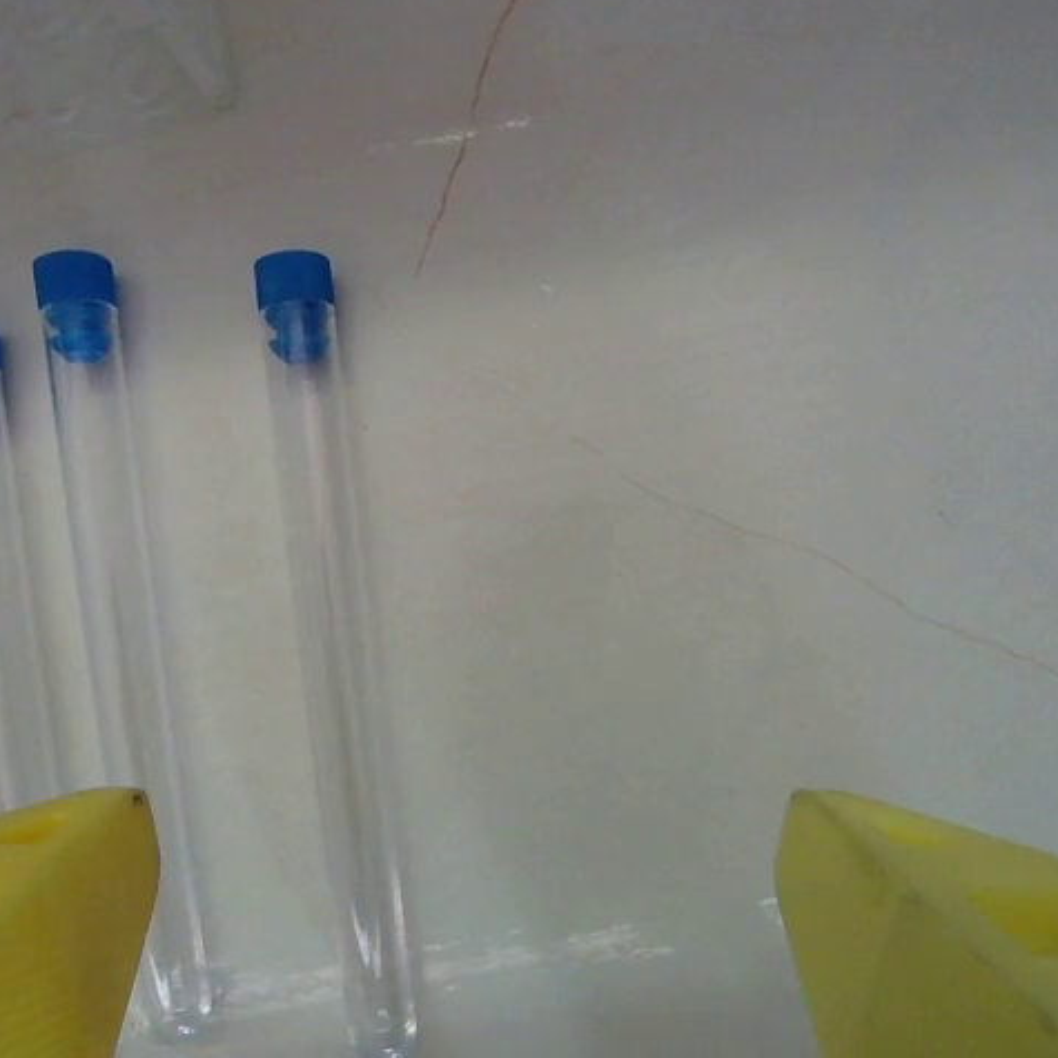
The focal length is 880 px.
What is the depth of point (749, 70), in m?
0.177
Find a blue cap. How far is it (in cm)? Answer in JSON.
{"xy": [72, 272], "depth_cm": 17.6}
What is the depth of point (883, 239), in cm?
17.3
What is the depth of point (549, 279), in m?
0.180
